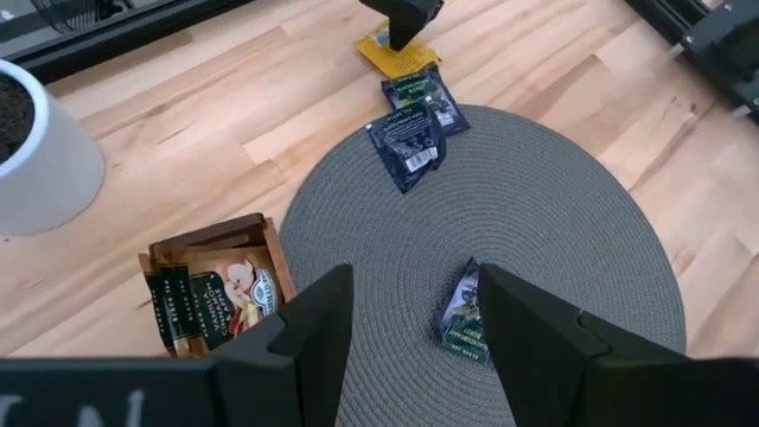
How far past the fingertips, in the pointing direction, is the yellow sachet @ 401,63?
32.2 centimetres
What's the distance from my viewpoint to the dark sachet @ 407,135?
34.7 centimetres
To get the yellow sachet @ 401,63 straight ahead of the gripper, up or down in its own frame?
up
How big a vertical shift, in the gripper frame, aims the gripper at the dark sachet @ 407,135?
up: 0.6 centimetres
